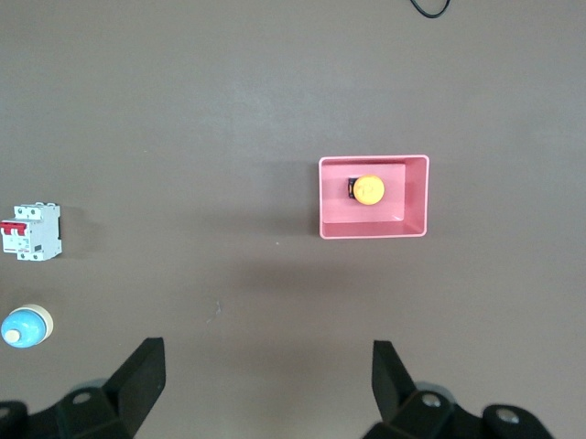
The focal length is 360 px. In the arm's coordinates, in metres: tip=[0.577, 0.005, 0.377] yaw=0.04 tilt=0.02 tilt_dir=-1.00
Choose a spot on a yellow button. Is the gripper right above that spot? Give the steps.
Yellow button: pixel (369, 187)
Spot straight below the gripper: (282, 226)
Error right in the picture ≈ 0.113 m
Error up in the picture ≈ 0.062 m
Picture right, in the arm's axes = (cos(yaw), sin(yaw)) = (cos(0.04), sin(0.04)) = (0.999, 0.040)
Picture up, in the arm's axes = (-sin(yaw), cos(yaw)) = (-0.040, 0.999)
Move = error right × picture right + error up × picture up = 0.113 × (0.999, 0.040) + 0.062 × (-0.040, 0.999) = (0.110, 0.066) m
Goal = tip + move = (0.577, 0.005) + (0.110, 0.066) = (0.687, 0.071) m
Distance to move = √(0.110² + 0.066²) = 0.128 m
Lined up (within 0.02 m)? 0.128 ≥ 0.02, so no
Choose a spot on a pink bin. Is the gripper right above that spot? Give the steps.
Pink bin: pixel (399, 215)
Spot straight below the gripper: (282, 226)
Error right in the picture ≈ 0.179 m
Error up in the picture ≈ 0.015 m
Picture right, in the arm's axes = (cos(yaw), sin(yaw)) = (cos(0.04), sin(0.04)) = (0.999, 0.040)
Picture up, in the arm's axes = (-sin(yaw), cos(yaw)) = (-0.040, 0.999)
Move = error right × picture right + error up × picture up = 0.179 × (0.999, 0.040) + 0.015 × (-0.040, 0.999) = (0.178, 0.022) m
Goal = tip + move = (0.577, 0.005) + (0.178, 0.022) = (0.755, 0.027) m
Distance to move = √(0.178² + 0.022²) = 0.179 m
Lined up (within 0.02 m)? 0.179 ≥ 0.02, so no
